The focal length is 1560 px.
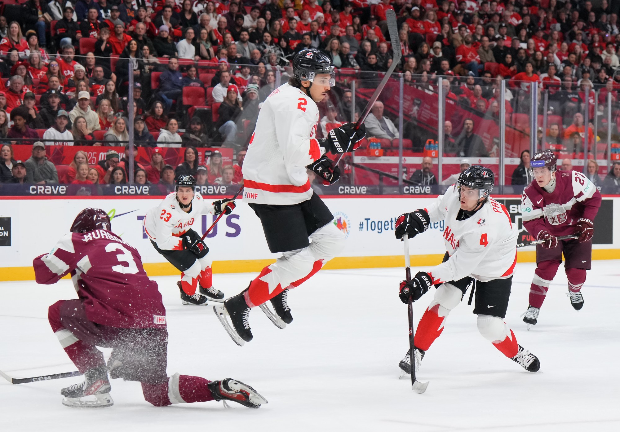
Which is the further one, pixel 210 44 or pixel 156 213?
pixel 210 44

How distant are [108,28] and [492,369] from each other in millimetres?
11591

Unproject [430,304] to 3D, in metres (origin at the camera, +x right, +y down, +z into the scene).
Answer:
(0.56, 0.41, 7.26)

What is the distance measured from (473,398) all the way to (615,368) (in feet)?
4.87

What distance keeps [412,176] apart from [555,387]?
11677 mm

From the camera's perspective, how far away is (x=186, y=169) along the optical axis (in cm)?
1587

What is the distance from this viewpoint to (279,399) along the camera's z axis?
602cm

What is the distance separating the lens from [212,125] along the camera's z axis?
52.5 feet

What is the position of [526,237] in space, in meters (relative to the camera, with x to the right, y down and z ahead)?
(2.68, 0.26, 19.30)

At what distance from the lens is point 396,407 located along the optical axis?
5.74 m

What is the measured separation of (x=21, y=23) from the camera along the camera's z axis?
17859 millimetres

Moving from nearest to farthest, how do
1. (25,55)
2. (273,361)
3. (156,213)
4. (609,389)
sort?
(609,389) → (273,361) → (156,213) → (25,55)

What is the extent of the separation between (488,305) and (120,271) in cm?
206

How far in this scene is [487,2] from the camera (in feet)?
88.0

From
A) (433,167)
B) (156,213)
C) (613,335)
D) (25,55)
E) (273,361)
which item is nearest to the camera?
(273,361)

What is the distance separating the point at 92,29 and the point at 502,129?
5.05 meters

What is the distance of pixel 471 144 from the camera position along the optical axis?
18.4m

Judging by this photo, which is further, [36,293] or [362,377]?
[36,293]

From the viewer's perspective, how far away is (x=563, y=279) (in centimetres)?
1586

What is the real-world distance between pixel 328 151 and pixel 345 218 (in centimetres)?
1042

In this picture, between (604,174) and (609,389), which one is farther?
(604,174)

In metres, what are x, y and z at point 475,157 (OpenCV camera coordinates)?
(1.96, -0.69, 18.47)

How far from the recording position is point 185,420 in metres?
5.32
